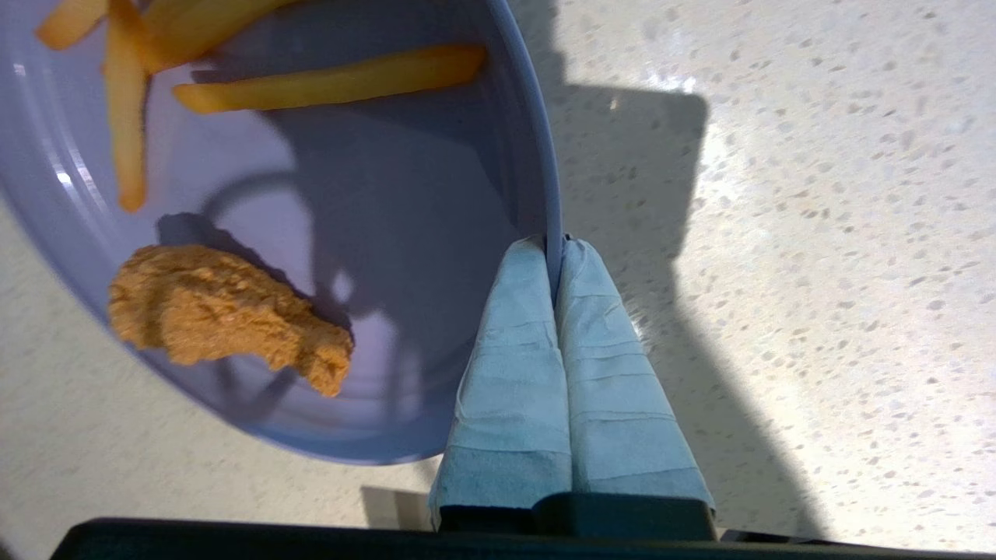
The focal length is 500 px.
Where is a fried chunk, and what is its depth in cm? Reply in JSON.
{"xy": [226, 315], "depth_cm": 17.2}
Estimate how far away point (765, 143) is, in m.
0.149
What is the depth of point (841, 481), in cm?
20.7
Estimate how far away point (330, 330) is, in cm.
19.0
